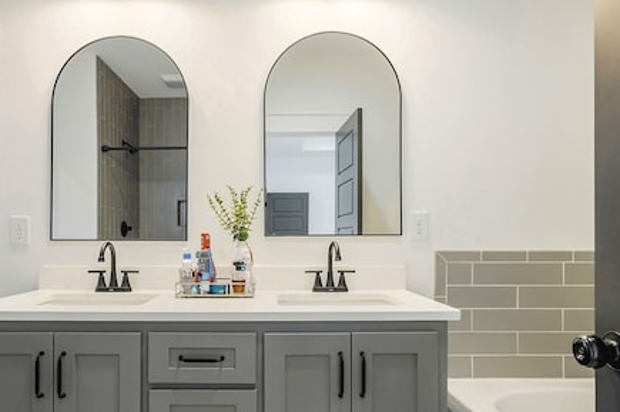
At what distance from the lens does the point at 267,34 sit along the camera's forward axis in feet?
6.76

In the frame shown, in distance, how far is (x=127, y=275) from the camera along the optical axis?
1.90m

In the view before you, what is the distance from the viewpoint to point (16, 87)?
6.47 feet

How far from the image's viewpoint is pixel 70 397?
134cm

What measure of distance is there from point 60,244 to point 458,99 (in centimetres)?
184

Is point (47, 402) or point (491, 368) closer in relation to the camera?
point (47, 402)

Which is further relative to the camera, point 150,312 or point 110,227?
point 110,227

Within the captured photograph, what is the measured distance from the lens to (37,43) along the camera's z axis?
1992 mm

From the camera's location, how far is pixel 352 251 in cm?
202

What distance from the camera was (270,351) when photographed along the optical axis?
1388 mm

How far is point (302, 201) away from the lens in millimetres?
2021

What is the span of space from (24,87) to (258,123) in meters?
1.03

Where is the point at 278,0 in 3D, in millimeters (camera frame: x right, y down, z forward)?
(-142, -885, 2075)

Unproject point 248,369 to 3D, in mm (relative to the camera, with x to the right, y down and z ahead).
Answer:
(-189, 505, 1373)

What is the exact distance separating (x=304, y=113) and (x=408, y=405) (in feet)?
4.09

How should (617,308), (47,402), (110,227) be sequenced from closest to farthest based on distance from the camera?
(617,308), (47,402), (110,227)

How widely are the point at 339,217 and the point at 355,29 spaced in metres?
0.82

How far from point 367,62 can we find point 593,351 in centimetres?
151

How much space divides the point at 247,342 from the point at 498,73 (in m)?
1.59

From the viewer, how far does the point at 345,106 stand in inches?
81.5

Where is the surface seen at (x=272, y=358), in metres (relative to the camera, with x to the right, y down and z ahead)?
(-0.12, 0.47, 1.39)

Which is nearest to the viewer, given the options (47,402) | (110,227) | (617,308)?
(617,308)

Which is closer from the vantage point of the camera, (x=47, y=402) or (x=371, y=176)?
(x=47, y=402)
